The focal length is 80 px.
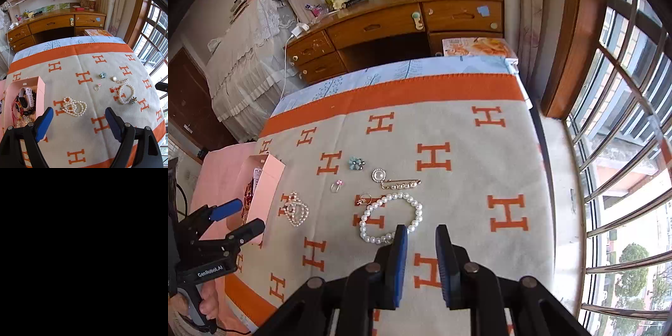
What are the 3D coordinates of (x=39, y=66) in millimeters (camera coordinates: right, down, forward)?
(-167, -69, 268)

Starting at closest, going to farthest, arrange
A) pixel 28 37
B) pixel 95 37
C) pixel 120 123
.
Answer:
pixel 120 123, pixel 95 37, pixel 28 37

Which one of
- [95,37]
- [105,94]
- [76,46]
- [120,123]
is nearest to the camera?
[120,123]

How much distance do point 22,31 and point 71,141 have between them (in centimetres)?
104.7

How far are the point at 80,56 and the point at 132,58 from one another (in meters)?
0.259

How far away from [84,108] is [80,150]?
4.69 inches

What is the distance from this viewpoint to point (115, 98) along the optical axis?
8.99 inches

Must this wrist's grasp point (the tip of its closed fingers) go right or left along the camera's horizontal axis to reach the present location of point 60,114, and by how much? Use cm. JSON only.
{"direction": "left", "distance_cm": 5.2}

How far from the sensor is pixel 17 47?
26.66 inches

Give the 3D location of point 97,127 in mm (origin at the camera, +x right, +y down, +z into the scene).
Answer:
(38, 114, 186)

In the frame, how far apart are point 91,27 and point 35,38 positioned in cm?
67.5

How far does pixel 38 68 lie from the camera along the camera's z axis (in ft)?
0.863

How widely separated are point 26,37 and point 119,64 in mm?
987

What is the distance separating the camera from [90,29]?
0.639 meters

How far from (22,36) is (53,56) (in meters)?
0.787

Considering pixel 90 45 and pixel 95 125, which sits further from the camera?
pixel 90 45

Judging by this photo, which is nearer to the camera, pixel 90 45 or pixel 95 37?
pixel 90 45

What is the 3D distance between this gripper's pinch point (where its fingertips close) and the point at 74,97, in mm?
94

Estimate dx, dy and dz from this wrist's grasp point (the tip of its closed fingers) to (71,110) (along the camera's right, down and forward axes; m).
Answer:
(-0.024, 0.029, 0.071)

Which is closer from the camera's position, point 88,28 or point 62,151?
point 62,151

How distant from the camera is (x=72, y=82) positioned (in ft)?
0.802

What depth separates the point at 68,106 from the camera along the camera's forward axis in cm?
20.9

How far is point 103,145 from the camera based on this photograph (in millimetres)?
161

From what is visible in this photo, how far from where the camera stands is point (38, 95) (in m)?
0.178

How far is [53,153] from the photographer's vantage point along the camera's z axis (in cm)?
14.0

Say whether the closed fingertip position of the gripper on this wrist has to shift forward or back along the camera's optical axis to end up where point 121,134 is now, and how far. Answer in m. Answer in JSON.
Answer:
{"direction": "back", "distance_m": 0.068}

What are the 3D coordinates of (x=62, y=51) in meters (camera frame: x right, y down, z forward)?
(-0.092, -0.139, 0.310)
